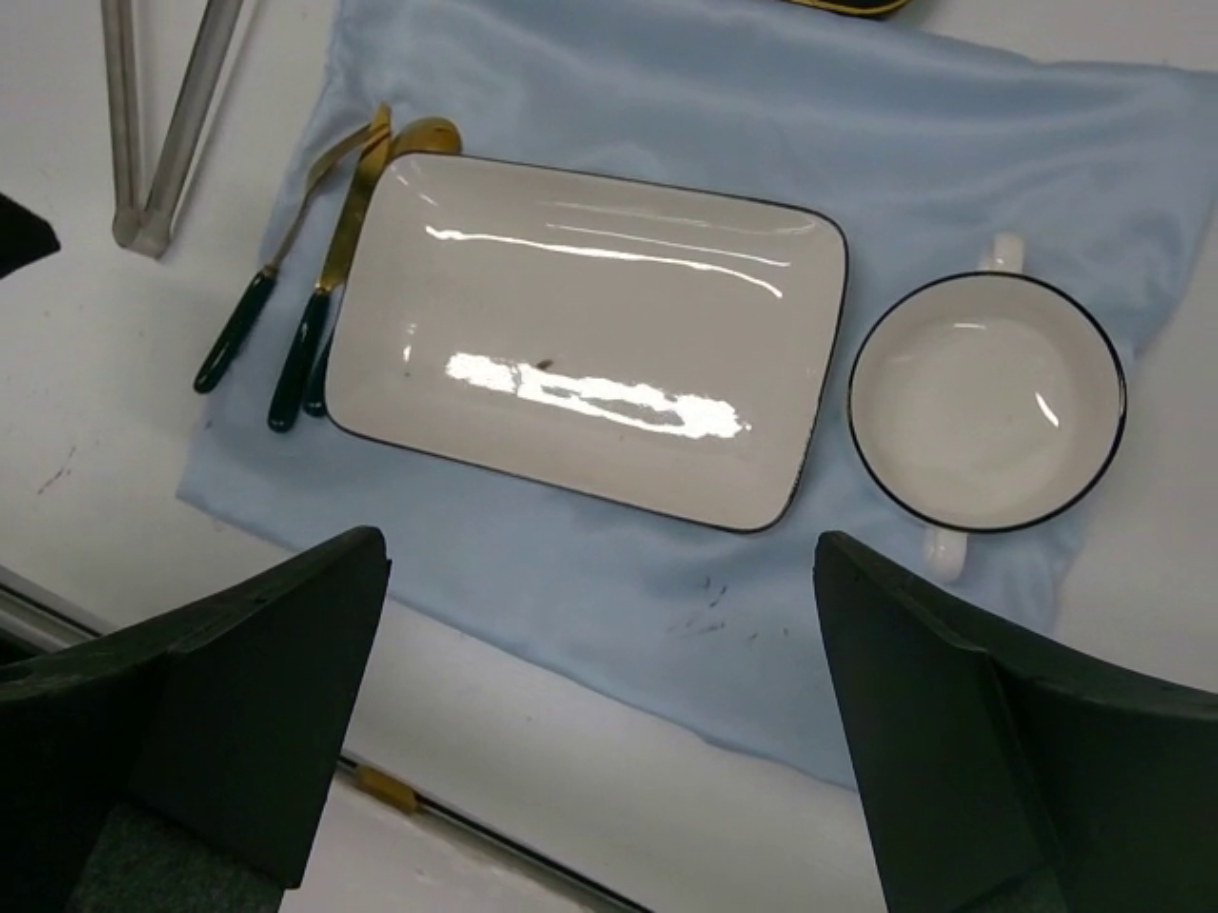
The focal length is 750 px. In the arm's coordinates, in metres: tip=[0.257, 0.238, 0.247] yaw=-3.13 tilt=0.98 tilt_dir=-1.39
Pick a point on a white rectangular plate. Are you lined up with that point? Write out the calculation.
White rectangular plate: at (619, 341)
Where the gripper would land, going straight down: (723, 532)
Gap right in the image ~ -0.052 m
Gap up in the image ~ 0.094 m
Image right, in the arm's axes = (cos(yaw), sin(yaw)) = (cos(-3.13), sin(-3.13)) = (-1.000, -0.012)
Image up, in the arm's axes = (-sin(yaw), cos(yaw)) = (0.012, -1.000)
Move = gap right * image right + gap up * image up = -0.052 * (-1.000, -0.012) + 0.094 * (0.012, -1.000) = (0.053, -0.093) m
Target = tip + move = (0.257, 0.238) + (0.053, -0.093) = (0.310, 0.145) m
Length of the move = sqrt(0.053**2 + (-0.093)**2) = 0.107 m
Lined up (within 0.02 m)? 0.107 >= 0.02, so no
